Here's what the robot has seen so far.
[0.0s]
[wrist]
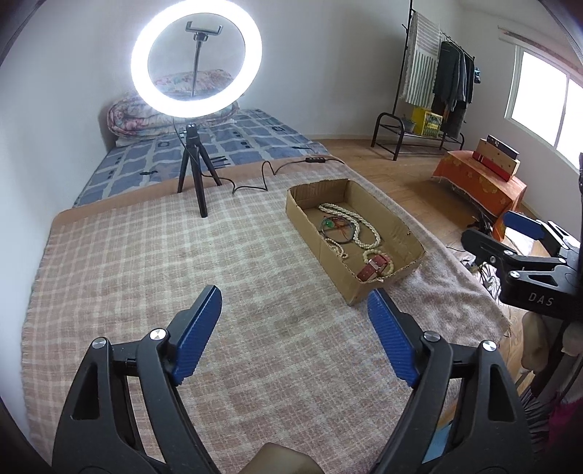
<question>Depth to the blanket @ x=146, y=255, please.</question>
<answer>Approx. 36 cm</answer>
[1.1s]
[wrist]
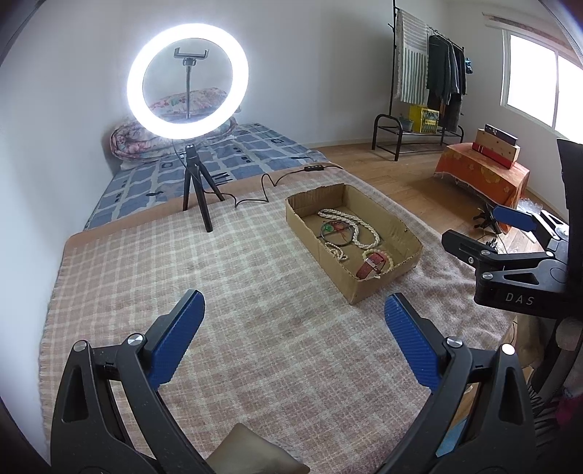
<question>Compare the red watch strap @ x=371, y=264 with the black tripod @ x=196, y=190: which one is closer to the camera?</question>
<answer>The red watch strap</answer>
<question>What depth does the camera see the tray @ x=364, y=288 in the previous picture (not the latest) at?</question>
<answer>Approx. 30 cm</answer>
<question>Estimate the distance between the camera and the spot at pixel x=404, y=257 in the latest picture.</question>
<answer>Approx. 41 cm</answer>
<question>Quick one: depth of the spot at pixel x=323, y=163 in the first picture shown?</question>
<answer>Approx. 72 cm</answer>
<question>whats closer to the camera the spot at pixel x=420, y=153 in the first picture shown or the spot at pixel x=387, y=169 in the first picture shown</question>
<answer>The spot at pixel x=387, y=169 in the first picture shown</answer>
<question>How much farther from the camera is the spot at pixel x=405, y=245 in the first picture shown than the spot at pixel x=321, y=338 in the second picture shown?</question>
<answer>10 cm</answer>
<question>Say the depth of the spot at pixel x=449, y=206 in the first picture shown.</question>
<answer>Approx. 128 cm</answer>
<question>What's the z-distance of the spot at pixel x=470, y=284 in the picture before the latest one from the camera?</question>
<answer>Approx. 36 cm</answer>
